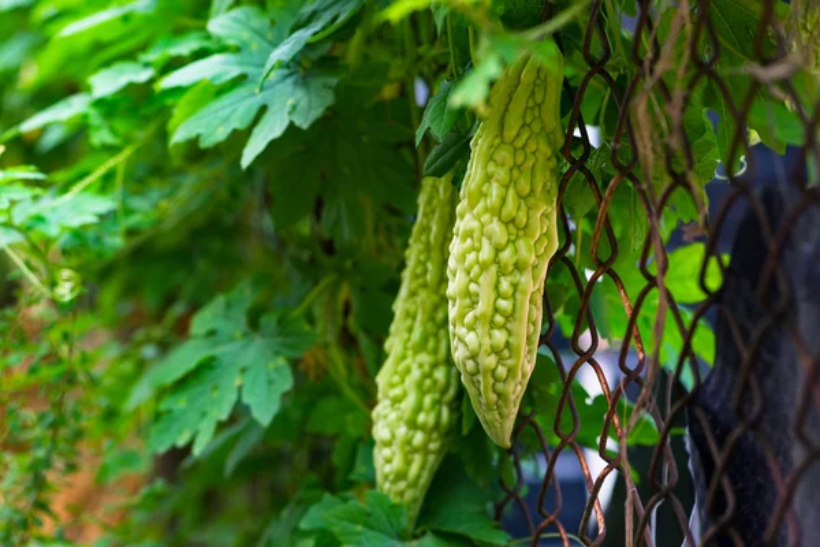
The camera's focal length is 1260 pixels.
* **the small bitter gourd at (x=504, y=239) measured width:** 1.8 inches
* **the green leaf at (x=248, y=96) span across:** 3.8 inches
* **depth to the small bitter gourd at (x=504, y=239):** 22.0 inches
* **distance camera to the green leaf at (x=248, y=96):** 28.2 inches
* **the small bitter gourd at (x=504, y=239) real-world length:** 6.7 inches
